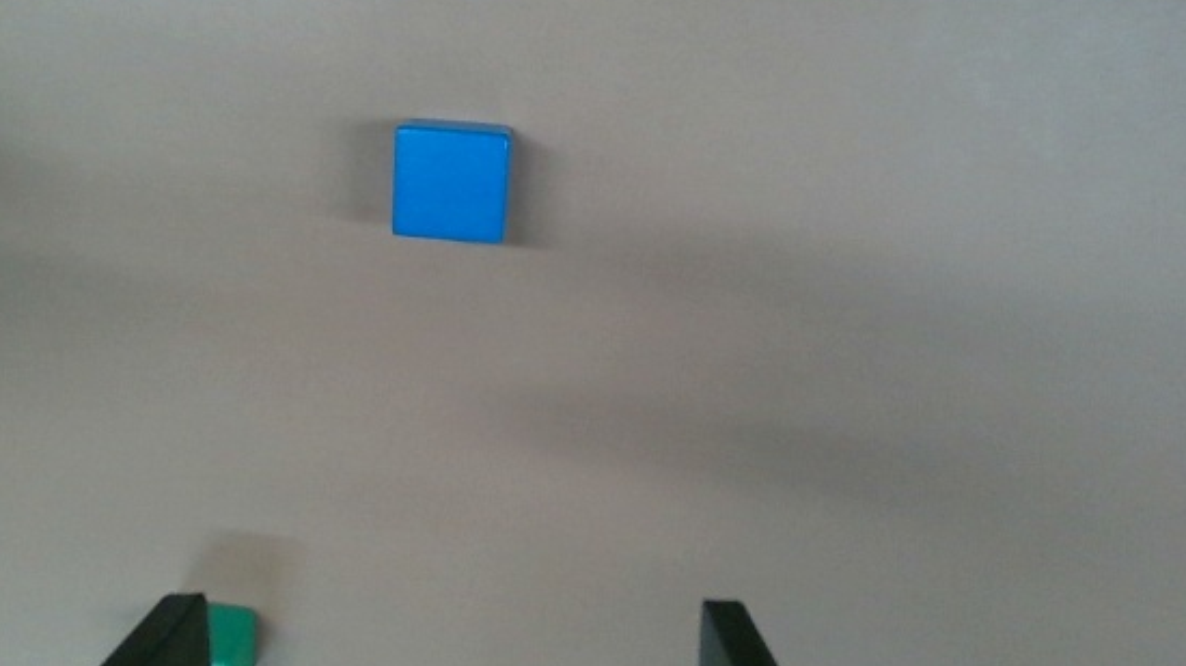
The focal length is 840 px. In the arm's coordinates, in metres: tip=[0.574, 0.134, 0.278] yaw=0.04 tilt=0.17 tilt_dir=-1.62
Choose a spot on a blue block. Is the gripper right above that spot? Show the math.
Blue block: pixel (449, 162)
Spot straight below the gripper: (499, 279)
Error right in the image ≈ -0.020 m
Error up in the image ≈ 0.066 m
Image right, in the arm's axes = (cos(yaw), sin(yaw)) = (cos(0.04), sin(0.04)) = (0.999, 0.040)
Image up, in the arm's axes = (-sin(yaw), cos(yaw)) = (-0.040, 0.999)
Move = error right × image right + error up × image up = -0.020 × (0.999, 0.040) + 0.066 × (-0.040, 0.999) = (-0.023, 0.065) m
Goal = tip + move = (0.574, 0.134) + (-0.023, 0.065) = (0.551, 0.199) m
Length of the move = √((-0.023)² + 0.065²) = 0.069 m
Lined up (within 0.02 m)? 0.069 ≥ 0.02, so no
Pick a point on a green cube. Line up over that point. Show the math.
Green cube: pixel (233, 623)
Spot straight below the gripper: (499, 279)
Error right in the image ≈ -0.161 m
Error up in the image ≈ -0.207 m
Image right, in the arm's axes = (cos(yaw), sin(yaw)) = (cos(0.04), sin(0.04)) = (0.999, 0.040)
Image up, in the arm's axes = (-sin(yaw), cos(yaw)) = (-0.040, 0.999)
Move = error right × image right + error up × image up = -0.161 × (0.999, 0.040) + (-0.207) × (-0.040, 0.999) = (-0.153, -0.213) m
Goal = tip + move = (0.574, 0.134) + (-0.153, -0.213) = (0.421, -0.079) m
Length of the move = √((-0.153)² + (-0.213)²) = 0.262 m
Lined up to begin with (within 0.02 m)? 0.262 ≥ 0.02, so no
